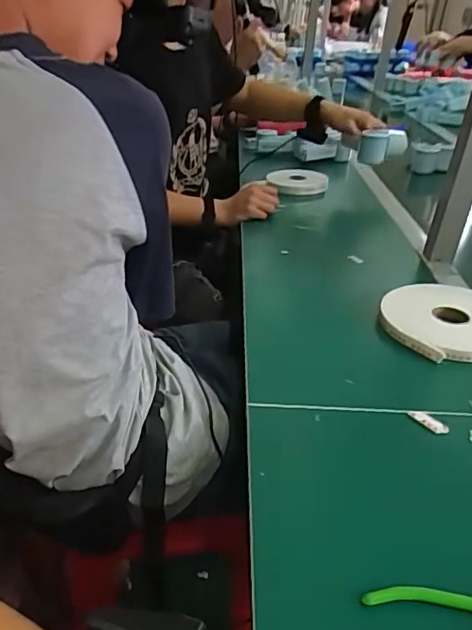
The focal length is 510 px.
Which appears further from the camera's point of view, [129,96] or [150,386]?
[150,386]

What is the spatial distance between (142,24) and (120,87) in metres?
0.30

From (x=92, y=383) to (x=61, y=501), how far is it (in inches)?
6.03

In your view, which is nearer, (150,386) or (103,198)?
(103,198)

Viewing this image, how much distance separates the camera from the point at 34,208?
0.41 m

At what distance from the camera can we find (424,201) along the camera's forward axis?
1.49 metres

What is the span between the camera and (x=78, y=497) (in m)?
0.52

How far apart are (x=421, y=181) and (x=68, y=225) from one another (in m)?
1.25

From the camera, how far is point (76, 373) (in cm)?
45.4

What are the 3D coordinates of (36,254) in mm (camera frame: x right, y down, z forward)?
(-163, -47, 407)

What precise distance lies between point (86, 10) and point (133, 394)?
0.38 meters

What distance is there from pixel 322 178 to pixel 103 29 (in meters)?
0.85

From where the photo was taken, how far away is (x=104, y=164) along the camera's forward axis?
429 mm

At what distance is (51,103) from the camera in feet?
1.34

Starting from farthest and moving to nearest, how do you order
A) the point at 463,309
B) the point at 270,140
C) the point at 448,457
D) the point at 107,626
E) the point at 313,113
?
the point at 270,140, the point at 313,113, the point at 463,309, the point at 448,457, the point at 107,626

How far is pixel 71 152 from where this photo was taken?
41.5cm

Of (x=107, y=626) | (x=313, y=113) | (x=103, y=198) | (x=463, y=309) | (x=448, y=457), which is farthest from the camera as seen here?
(x=313, y=113)

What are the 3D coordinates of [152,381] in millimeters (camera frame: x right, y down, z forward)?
(-93, 74, 547)

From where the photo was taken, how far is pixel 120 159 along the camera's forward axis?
0.43m

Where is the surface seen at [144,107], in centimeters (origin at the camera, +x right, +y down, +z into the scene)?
(-8.2, -17.5, 45.7)

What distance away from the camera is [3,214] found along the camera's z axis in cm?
40.2

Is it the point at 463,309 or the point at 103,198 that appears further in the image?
the point at 463,309

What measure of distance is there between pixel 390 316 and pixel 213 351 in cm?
24.4
